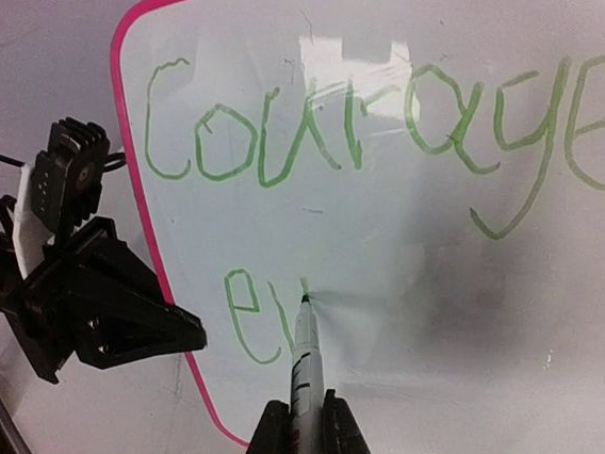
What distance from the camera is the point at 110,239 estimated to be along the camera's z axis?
0.206 meters

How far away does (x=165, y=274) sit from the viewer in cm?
18.0

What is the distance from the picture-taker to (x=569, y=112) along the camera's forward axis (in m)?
0.086

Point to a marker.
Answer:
(305, 358)

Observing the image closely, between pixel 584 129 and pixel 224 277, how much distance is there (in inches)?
6.09

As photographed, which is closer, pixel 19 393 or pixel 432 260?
pixel 432 260

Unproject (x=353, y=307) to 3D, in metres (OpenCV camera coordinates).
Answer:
(0.021, 0.033, 0.147)

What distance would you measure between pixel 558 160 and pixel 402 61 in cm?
5.8

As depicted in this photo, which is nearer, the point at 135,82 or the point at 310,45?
the point at 310,45

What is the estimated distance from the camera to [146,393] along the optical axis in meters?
0.308

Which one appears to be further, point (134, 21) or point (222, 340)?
point (222, 340)

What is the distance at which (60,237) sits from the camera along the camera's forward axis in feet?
0.563

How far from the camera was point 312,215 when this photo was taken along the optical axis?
0.441ft

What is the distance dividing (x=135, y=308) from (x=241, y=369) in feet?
0.222

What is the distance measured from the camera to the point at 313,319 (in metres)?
0.137

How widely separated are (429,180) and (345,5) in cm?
6.1

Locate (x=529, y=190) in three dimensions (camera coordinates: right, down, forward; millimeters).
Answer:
(73, -12, 101)

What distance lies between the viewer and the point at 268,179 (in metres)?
0.134
